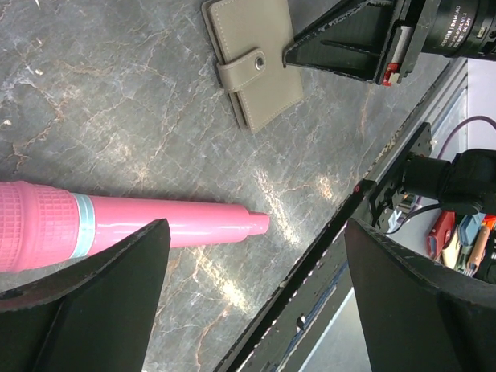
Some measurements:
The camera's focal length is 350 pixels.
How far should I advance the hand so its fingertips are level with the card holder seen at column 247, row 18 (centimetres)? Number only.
17.9
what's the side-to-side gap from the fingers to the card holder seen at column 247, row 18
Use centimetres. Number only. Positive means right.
-0.8
